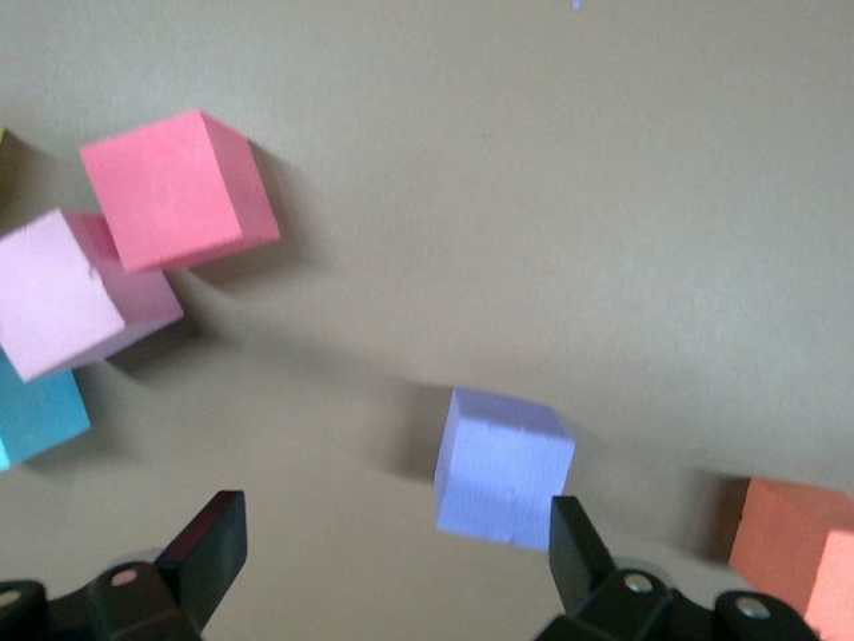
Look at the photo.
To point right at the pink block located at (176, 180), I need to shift 10.6 centimeters to the left and 12.2 centimeters up.
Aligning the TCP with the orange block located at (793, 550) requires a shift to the right.
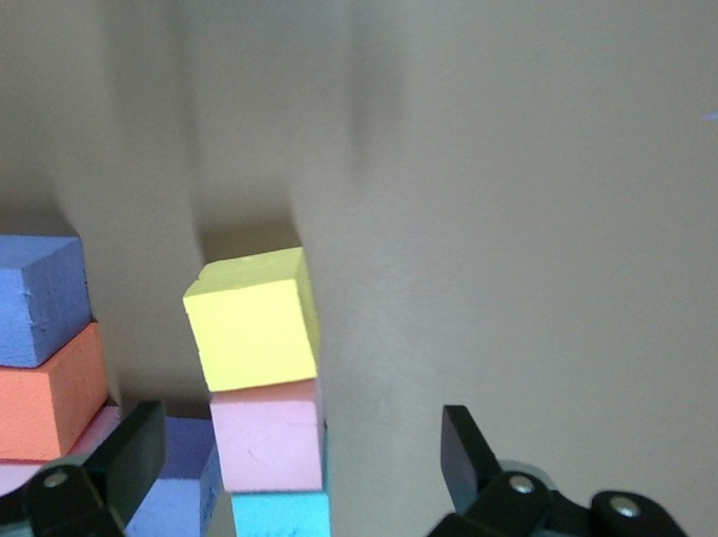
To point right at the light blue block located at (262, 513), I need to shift 3.0 centimeters to the left and 9.2 centimeters down.
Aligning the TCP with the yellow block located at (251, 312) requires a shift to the left.
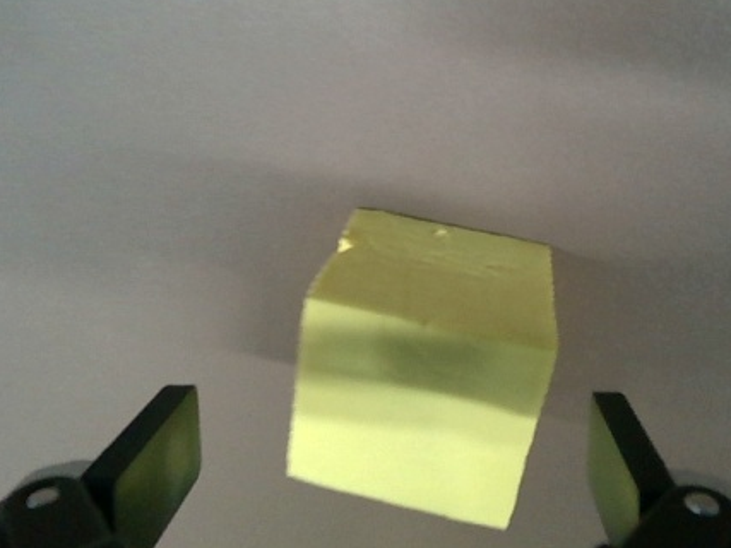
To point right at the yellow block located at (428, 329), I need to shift 0.8 centimeters to the right and 2.5 centimeters up.
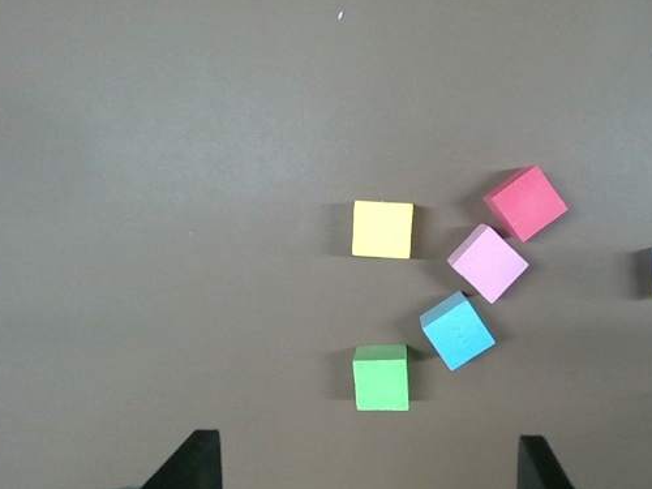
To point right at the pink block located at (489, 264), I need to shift 10.5 centimeters to the right and 3.5 centimeters up.
